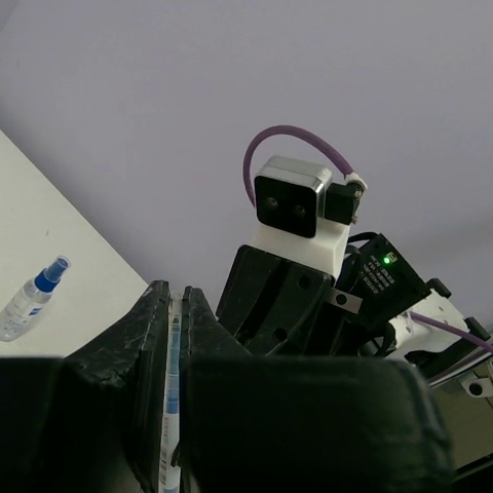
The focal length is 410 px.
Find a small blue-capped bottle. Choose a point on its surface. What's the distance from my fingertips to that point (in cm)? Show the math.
Where the fingertips would meet: at (175, 295), depth ≈ 14.9 cm
Small blue-capped bottle: at (14, 320), depth ≈ 44.5 cm
Ahead = object depth - fingertip depth = 44.5 - 14.9 = 29.6 cm
Right of the fingertips ≈ -19.0 cm
Down from the fingertips ≈ 6.2 cm
Total distance = √(ahead² + right² + down²) = √(29.6² + (-19.0)² + 6.2²) = 35.7 cm
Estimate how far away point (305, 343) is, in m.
0.222
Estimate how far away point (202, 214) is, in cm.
75.4
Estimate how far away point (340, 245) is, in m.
0.243
